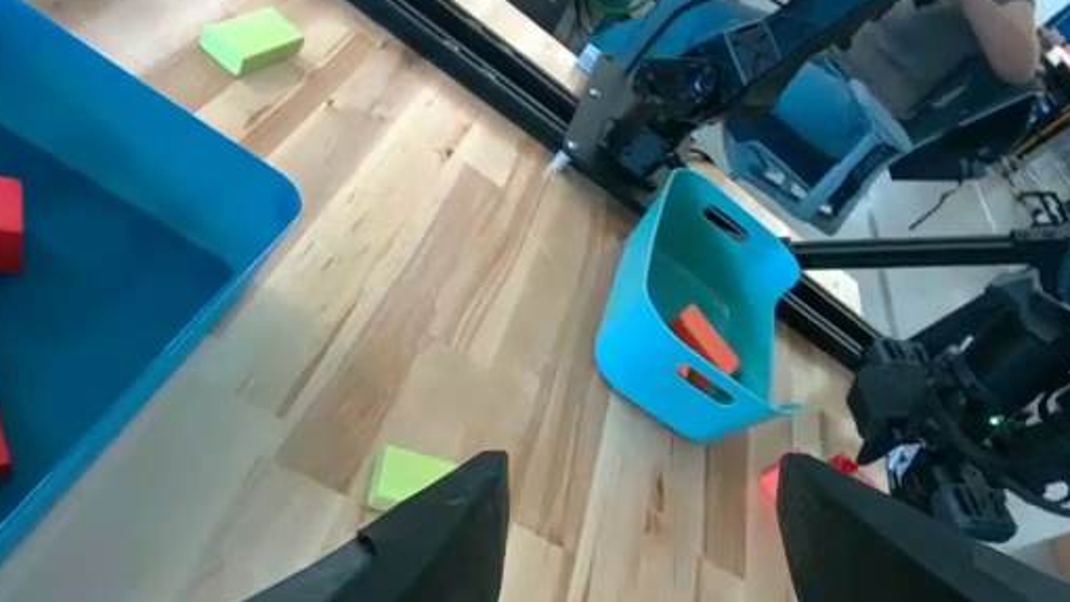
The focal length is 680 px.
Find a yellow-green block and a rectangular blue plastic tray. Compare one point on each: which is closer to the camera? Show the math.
Yellow-green block: at (257, 38), depth ≈ 43.0 cm
Rectangular blue plastic tray: at (162, 212), depth ≈ 33.9 cm
Compare the depths: 33.9 < 43.0
Closer to the camera: rectangular blue plastic tray
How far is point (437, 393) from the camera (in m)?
0.392
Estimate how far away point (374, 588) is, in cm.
6.3
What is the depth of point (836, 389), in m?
0.676
